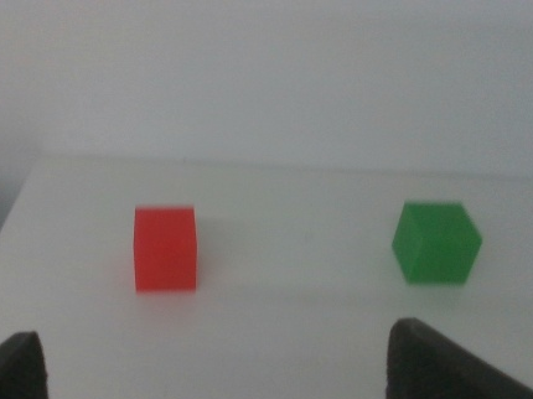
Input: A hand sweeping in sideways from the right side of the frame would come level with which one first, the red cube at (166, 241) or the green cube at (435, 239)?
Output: the green cube
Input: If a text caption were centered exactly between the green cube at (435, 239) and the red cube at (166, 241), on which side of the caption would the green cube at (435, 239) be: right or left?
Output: right
